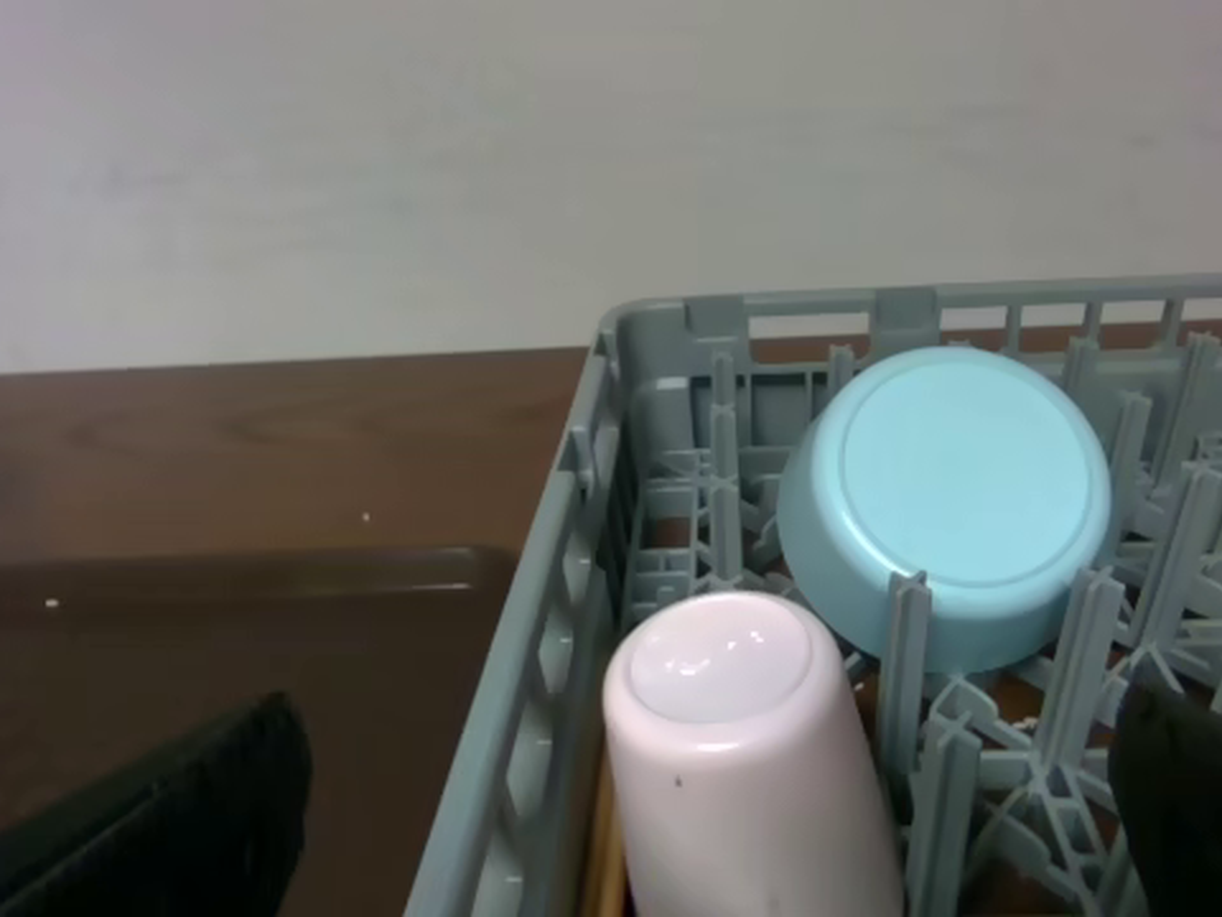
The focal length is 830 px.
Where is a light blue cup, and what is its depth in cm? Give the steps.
Location: (943, 475)
Opposite edges: (867, 649), (1018, 366)
Apparent span = sqrt((1018 - 867)^2 + (649 - 366)^2) = 321 px
Physical span ≈ 10.8 cm
Depth = focal length * physical span / apparent span = 830 * 10.8 / 321 = 27.9 cm
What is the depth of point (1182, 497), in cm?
27.2
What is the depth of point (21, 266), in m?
0.61
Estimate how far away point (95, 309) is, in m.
0.62
